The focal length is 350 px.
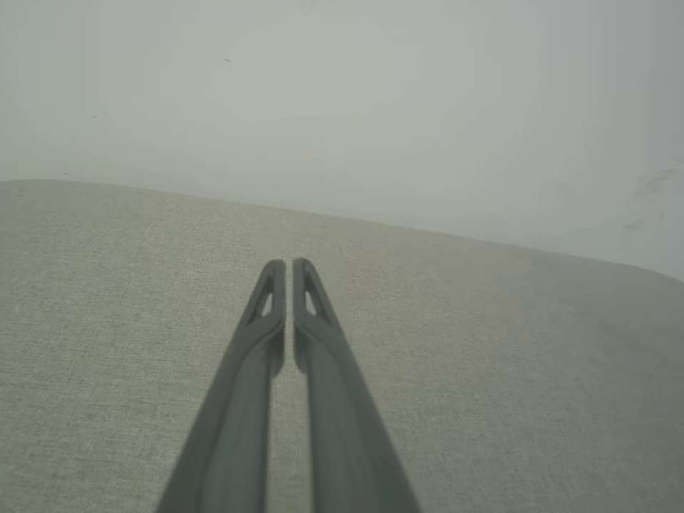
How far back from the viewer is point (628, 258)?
82.4 centimetres

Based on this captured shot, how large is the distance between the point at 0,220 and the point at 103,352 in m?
0.23

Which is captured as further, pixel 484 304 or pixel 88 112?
pixel 88 112

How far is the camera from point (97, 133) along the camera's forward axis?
534mm

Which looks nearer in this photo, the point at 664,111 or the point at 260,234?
the point at 260,234

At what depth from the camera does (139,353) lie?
0.22m

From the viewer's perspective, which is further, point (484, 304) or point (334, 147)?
point (334, 147)

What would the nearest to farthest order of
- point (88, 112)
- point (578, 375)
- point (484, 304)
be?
point (578, 375) < point (484, 304) < point (88, 112)

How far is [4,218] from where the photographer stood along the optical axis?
306 millimetres

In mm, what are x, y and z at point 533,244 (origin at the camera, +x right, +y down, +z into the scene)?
(394, -27, 769)

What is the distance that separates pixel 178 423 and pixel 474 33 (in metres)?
0.63

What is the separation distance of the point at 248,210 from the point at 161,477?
32.4 cm

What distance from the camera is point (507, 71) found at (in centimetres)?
57.8

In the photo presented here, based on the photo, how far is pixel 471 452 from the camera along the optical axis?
226 millimetres

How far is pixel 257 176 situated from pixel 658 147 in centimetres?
74.9

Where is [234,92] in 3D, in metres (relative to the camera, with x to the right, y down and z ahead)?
(-0.169, -0.260, 0.531)

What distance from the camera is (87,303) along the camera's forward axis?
0.783 feet

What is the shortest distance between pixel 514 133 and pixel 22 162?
2.848 ft

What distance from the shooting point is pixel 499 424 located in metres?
0.25

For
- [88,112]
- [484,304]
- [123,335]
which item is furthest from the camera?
[88,112]

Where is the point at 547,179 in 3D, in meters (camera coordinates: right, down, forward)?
(0.385, -0.147, 0.695)

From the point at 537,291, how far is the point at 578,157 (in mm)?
407

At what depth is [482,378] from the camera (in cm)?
27.7
